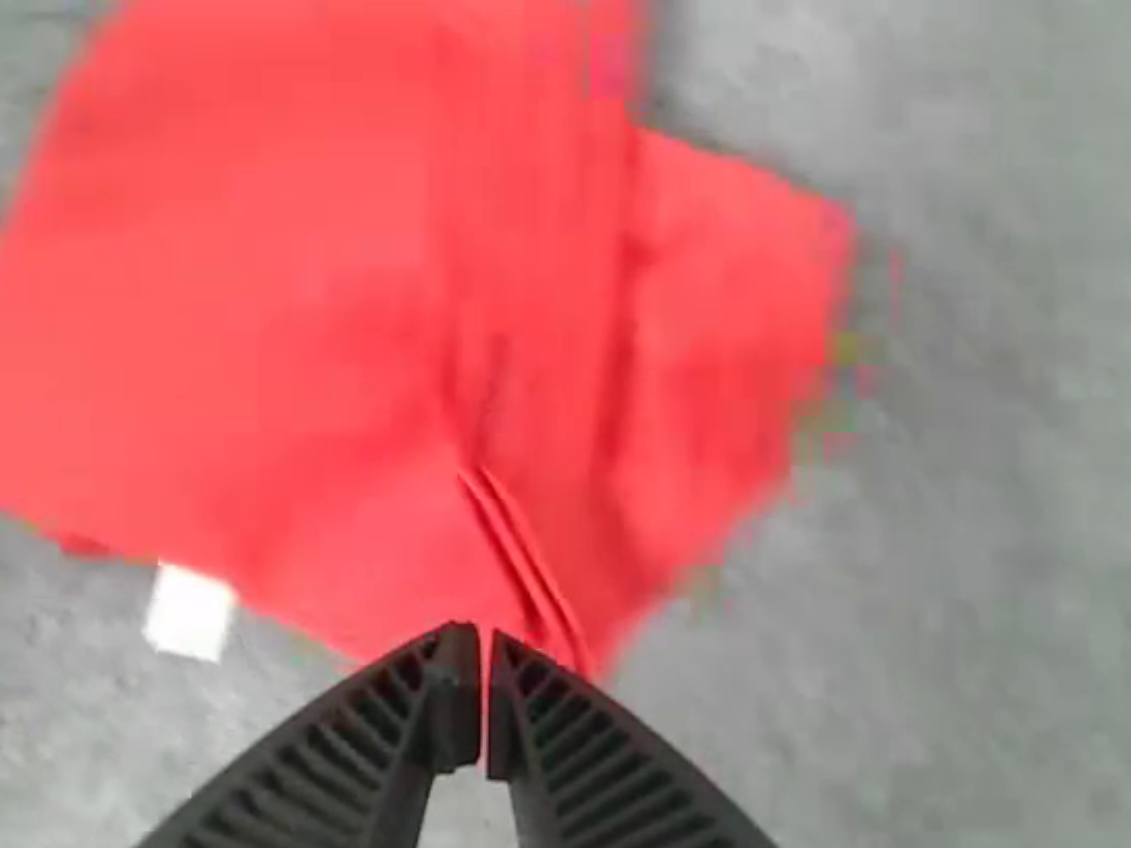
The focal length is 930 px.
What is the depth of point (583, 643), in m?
0.223
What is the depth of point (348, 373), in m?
0.213
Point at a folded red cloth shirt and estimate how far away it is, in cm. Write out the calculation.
Pixel: (381, 331)
Opposite edges: (31, 152), (788, 443)
Size in the image = √((788 − 31)² + (443 − 152)²) = 811 px
Actual size ≈ 18.6 cm
Distance = focal length × actual size / size in the image = 930 × 18.6 / 811 = 21.3 cm
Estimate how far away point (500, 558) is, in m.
0.219
